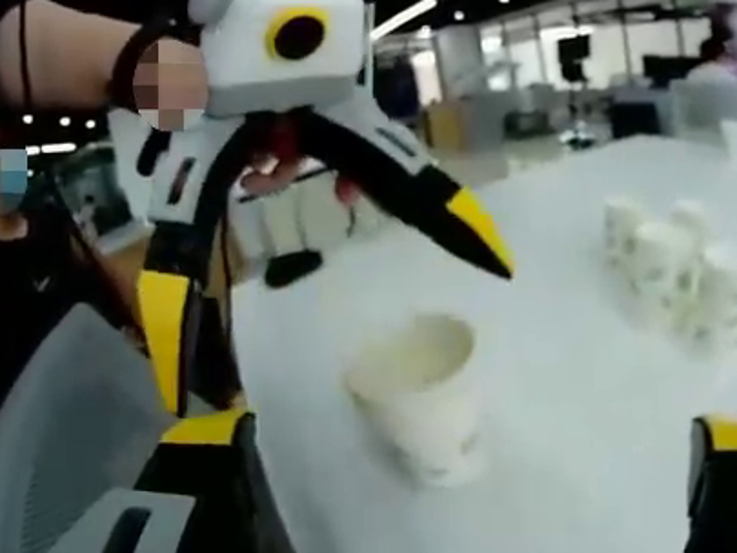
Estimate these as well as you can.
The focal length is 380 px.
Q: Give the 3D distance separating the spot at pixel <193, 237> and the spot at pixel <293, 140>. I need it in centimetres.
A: 8.7 centimetres
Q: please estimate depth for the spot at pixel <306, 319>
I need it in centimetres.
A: 46.6 centimetres
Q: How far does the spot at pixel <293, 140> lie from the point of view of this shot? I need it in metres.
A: 0.200 metres
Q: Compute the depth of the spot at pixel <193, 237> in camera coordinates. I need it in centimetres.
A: 14.2 centimetres
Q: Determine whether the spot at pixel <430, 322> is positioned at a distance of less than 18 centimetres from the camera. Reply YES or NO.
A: NO
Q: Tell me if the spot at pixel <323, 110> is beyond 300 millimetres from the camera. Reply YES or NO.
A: NO
